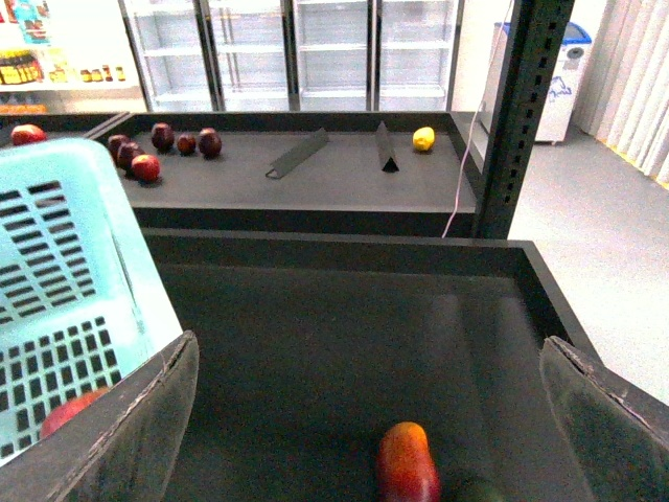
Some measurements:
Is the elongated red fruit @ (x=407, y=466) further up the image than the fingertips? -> no
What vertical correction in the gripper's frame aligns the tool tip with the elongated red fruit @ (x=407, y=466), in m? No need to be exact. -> 0.35 metres down
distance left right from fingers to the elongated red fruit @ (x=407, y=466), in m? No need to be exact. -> 0.07 metres right
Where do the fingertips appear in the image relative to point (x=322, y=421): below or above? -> above
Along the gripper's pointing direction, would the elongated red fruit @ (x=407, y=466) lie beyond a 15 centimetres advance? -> yes
